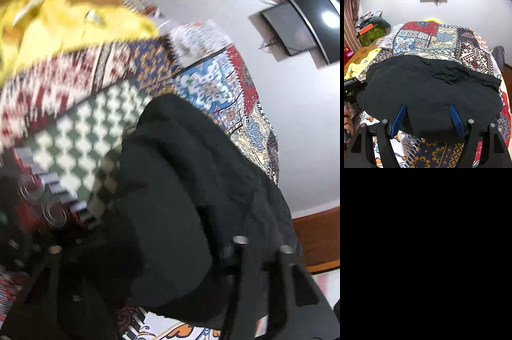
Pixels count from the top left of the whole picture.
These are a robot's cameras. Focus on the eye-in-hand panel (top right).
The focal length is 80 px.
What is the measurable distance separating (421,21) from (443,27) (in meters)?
0.184

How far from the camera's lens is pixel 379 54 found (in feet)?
1.379

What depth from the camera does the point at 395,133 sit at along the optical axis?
0.064 m

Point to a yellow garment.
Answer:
(358,67)

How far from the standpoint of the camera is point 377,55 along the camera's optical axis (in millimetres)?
414

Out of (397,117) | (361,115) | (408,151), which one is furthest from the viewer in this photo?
(361,115)

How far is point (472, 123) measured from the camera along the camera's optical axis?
0.212ft

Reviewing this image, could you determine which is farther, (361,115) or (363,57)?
(363,57)

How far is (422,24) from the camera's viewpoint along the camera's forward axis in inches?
18.51

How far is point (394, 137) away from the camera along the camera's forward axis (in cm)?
14.3

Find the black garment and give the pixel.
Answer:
(429, 88)

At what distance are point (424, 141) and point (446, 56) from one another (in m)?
0.279

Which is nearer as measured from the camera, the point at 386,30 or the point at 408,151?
the point at 408,151

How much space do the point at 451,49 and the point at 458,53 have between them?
42 mm

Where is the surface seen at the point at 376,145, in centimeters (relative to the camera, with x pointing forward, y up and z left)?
(11.6, -14.5, 12.3)

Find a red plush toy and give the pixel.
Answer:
(344, 54)

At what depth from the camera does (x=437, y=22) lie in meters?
0.964

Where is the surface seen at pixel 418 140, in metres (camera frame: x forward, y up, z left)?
(0.148, -0.127, 0.020)

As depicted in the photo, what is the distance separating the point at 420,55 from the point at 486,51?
1.309 feet

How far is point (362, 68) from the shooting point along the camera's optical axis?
13.94 inches
